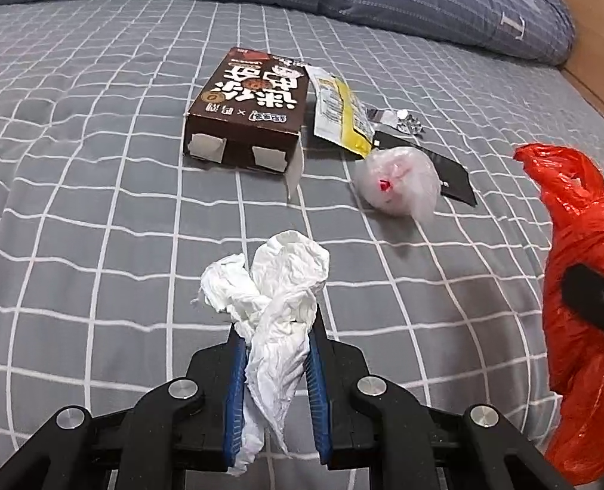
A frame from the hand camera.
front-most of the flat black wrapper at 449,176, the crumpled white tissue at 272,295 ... the crumpled white tissue
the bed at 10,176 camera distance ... 0.228 meters
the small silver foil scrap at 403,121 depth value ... 0.392 meters
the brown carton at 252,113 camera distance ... 0.278 meters
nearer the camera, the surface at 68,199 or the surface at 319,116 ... the surface at 68,199
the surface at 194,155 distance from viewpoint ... 0.292 meters
